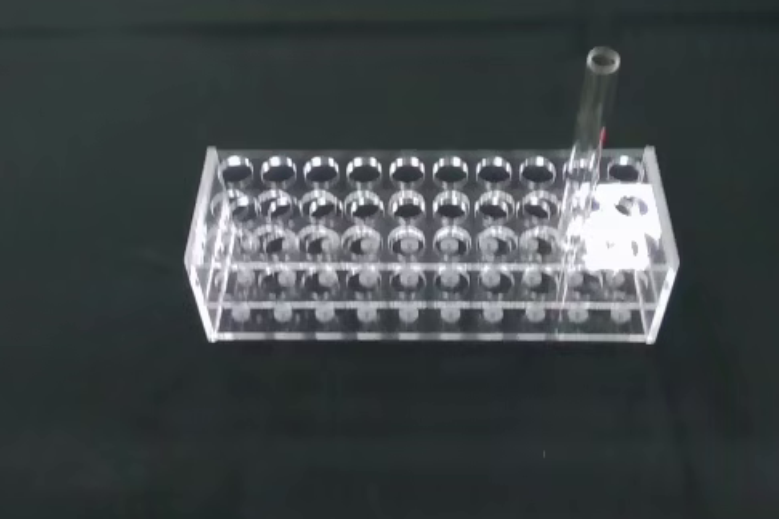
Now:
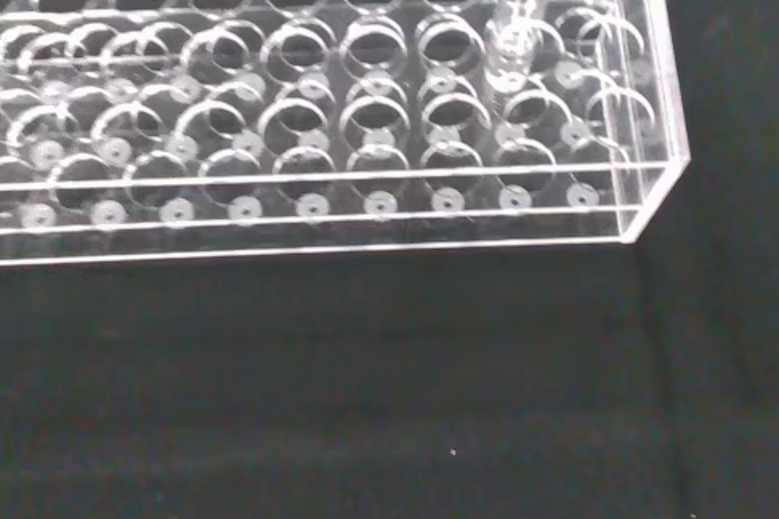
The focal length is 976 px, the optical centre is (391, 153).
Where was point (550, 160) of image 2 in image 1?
[599, 277]
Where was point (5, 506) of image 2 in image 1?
[262, 475]
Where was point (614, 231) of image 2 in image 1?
[641, 330]
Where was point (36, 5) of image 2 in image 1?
[295, 184]
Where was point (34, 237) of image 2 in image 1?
[279, 322]
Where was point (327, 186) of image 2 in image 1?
[460, 297]
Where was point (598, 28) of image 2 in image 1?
[625, 201]
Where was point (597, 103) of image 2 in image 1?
[626, 244]
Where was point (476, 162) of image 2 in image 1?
[554, 279]
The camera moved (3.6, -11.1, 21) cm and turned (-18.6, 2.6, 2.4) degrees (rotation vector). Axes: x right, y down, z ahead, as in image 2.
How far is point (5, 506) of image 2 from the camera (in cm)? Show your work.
In image 1: (262, 475)
Lens distortion: small
With the camera's turn undone = (262, 475) rotated by (18.6, -2.6, -2.4) degrees = (231, 154)
Parallax in y = 154 - 506 = -352 px
Pixels from centre = 154 - 153 = 1 px
Depth = (focal length · move down - pixels from centre · move ahead) / parallax = (976 · (-11.1) - 1 · 21) / (-352) = (-10833.6 - 21) / (-352) = -10854.6 / (-352) = 30.8 cm
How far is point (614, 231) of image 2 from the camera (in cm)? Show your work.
In image 1: (641, 330)
Lens distortion: small
With the camera's turn undone = (641, 330) rotated by (18.6, -2.6, -2.4) degrees = (594, 1)
Parallax in y = 1 - 231 = -230 px
Pixels from centre = 1 - 153 = -152 px
Depth = (focal length · move down - pixels from centre · move ahead) / parallax = (976 · (-11.1) - (-152) · 21) / (-230) = (-10833.6 - (-3192)) / (-230) = -7641.6 / (-230) = 33.2 cm
